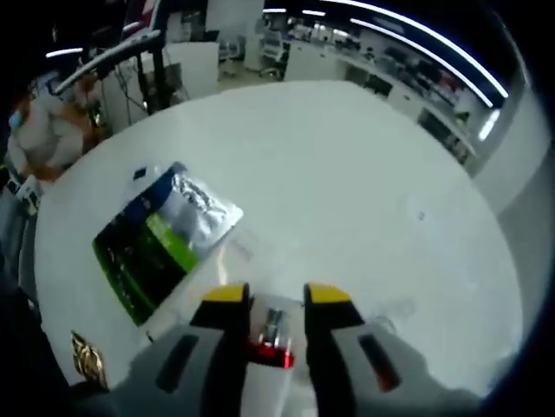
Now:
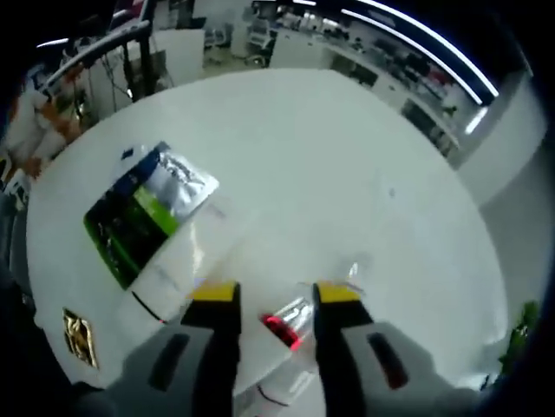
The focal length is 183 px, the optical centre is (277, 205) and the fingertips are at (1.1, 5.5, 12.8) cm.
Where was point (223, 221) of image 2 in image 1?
[249, 259]
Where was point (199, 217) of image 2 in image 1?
[222, 253]
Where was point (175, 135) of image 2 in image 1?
[190, 151]
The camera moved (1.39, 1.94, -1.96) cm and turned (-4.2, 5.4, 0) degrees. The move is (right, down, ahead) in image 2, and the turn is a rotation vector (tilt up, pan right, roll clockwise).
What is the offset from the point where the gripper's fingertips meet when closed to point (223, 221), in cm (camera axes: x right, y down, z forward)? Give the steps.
In image 1: (249, 259)
Lens distortion: small
Without the rotation = (249, 259) rotated by (4.2, -5.4, 0) degrees = (232, 246)
Disparity in y = 246 - 221 = 25 px
Pixels from centre = 246 - 205 = 41 px
Depth = (focal length · move down - pixels from centre · move ahead) / disparity = (183 · 1.94 - 41 · (-1.96)) / 25 = (355.02 - (-80.36)) / 25 = 435.38 / 25 = 17.4 cm
Right of the camera ≈ -5.3 cm
Down from the camera ≈ 1.5 cm
Offset = (right, down, depth) - fingertips = (-5.3, 1.5, 17.4) - (1.1, 5.5, 12.8) = (-6.4, -4.0, 4.6) cm
Is that point where the fingertips would close? no
